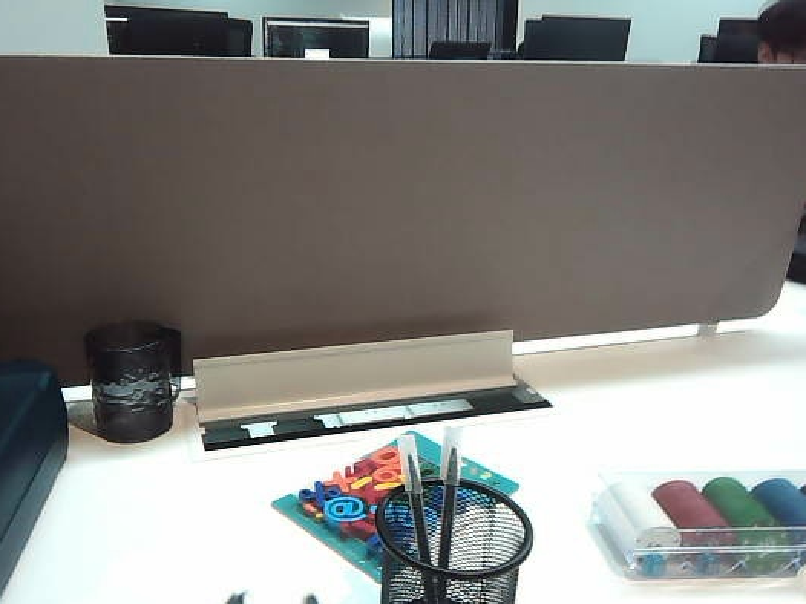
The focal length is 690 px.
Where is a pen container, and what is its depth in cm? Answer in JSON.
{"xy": [449, 589], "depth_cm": 37.1}
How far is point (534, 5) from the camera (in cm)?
439.2
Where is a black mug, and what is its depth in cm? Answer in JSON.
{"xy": [132, 379], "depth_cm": 65.4}
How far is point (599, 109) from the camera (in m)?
0.764
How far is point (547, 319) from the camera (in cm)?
85.9
